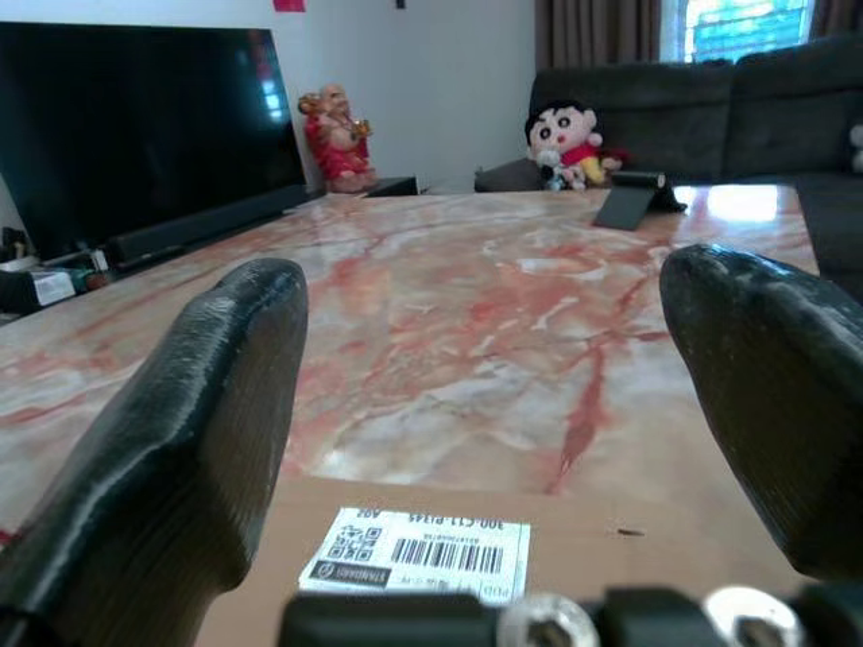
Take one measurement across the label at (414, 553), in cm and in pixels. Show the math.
True span ≈ 9.6 cm
Edges: (319, 548), (528, 561)
Apparent span = sqrt((528 - 319)^2 + (561 - 548)^2) = 209 px
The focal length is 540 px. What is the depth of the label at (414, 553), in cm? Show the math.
Distance = focal length * true span / apparent span = 540 * 9.6 / 209 = 24.8 cm
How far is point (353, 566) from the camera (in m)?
0.24
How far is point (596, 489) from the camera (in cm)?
27.1
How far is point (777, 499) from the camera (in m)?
0.07
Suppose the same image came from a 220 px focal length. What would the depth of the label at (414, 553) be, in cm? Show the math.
Distance = focal length * true span / apparent span = 220 * 9.6 / 209 = 10.1 cm
